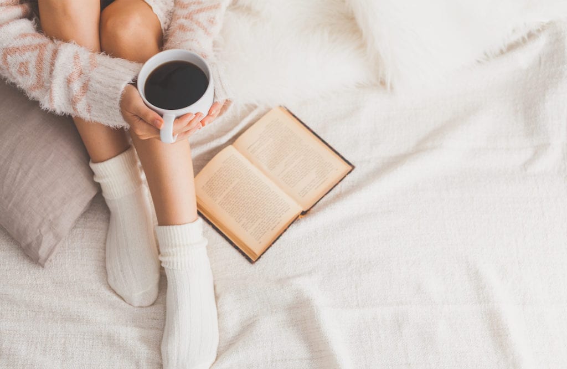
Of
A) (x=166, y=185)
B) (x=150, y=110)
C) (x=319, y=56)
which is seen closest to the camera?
(x=150, y=110)

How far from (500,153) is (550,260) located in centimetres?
23

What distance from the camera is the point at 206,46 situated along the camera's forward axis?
2.54 feet

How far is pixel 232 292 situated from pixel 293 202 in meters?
0.21

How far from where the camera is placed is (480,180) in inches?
35.7

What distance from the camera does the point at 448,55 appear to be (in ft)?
3.05

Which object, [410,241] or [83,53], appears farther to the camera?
[410,241]

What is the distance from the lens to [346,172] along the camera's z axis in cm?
93

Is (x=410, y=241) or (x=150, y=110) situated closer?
(x=150, y=110)

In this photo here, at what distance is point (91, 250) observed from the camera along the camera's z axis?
867mm

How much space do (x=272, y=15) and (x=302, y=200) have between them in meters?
0.39

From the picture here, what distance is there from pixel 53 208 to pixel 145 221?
0.16m

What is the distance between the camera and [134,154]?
86cm

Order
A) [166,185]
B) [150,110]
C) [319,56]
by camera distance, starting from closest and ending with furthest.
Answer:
[150,110] → [166,185] → [319,56]

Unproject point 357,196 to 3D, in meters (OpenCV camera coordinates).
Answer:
(0.15, 0.02, 0.90)

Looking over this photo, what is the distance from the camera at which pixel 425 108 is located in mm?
969

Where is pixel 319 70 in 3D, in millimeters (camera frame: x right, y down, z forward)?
(76, -239, 940)

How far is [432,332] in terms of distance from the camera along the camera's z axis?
2.64 feet

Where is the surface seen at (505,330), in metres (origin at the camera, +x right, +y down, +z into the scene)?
(0.39, 0.26, 0.79)

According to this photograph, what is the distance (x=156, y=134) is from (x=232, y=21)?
1.23 ft

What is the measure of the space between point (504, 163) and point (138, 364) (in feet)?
2.65

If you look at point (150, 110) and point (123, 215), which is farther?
point (123, 215)

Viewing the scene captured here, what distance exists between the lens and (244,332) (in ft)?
2.72
